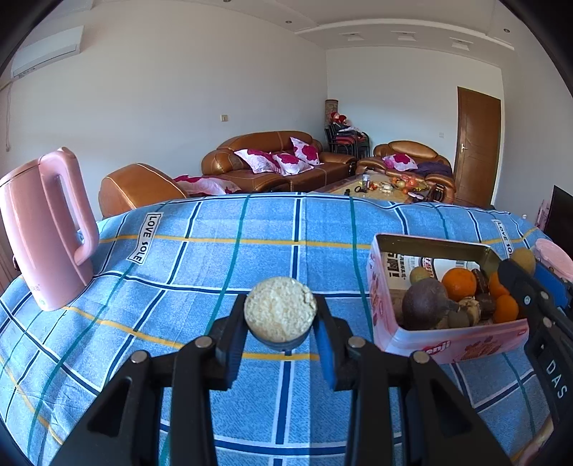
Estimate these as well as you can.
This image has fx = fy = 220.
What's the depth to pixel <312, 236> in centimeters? 29.1
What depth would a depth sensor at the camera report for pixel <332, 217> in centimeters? 29.8
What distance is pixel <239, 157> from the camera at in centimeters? 220.3
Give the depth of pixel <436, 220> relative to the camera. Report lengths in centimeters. 27.8
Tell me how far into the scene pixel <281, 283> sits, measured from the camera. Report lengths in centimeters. 10.4
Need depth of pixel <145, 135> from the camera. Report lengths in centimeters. 167.7
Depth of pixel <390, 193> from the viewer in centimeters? 156.0
